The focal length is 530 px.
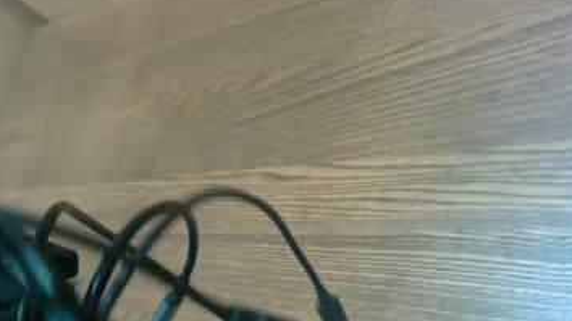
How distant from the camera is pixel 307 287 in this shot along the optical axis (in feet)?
1.504

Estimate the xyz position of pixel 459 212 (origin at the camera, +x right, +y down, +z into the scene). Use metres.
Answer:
(0.134, 0.041, 0.415)

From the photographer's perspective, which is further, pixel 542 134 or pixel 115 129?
pixel 115 129

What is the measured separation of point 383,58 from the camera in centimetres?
52.3

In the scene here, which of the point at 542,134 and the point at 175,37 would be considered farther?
the point at 175,37

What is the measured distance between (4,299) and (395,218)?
13.06 inches

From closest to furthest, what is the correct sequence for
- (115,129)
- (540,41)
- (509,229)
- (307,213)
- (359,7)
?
(509,229) → (540,41) → (307,213) → (359,7) → (115,129)

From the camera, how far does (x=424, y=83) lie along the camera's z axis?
1.596 feet

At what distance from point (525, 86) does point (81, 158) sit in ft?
1.951

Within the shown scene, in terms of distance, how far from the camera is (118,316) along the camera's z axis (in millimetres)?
574

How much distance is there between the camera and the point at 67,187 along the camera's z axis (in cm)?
75.0

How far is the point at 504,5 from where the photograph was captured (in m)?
0.475

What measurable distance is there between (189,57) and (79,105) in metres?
0.239

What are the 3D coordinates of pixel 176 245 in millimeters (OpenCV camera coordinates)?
(-121, 95, 571)

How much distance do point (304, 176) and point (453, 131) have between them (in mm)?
143

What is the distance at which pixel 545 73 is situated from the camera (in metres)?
0.427

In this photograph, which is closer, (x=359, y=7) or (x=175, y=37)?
(x=359, y=7)

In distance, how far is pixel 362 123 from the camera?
1.655 ft

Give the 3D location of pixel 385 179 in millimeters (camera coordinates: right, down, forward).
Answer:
(86, 18, 464)

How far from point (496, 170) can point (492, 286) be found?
0.299 ft

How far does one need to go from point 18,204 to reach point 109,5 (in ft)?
1.236

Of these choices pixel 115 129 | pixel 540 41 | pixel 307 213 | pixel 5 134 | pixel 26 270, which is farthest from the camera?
pixel 5 134

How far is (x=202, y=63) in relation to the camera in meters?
0.689
